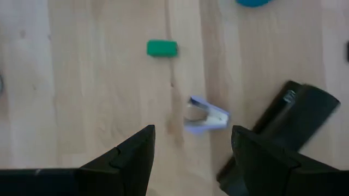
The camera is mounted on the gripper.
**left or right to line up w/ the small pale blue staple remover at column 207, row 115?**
right

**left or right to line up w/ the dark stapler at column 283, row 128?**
right

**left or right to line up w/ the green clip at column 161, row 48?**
left

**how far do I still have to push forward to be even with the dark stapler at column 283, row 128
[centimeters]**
5.9 cm

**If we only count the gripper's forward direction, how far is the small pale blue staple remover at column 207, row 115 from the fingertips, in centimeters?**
11.4 cm

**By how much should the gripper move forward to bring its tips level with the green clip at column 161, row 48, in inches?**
5.5 in

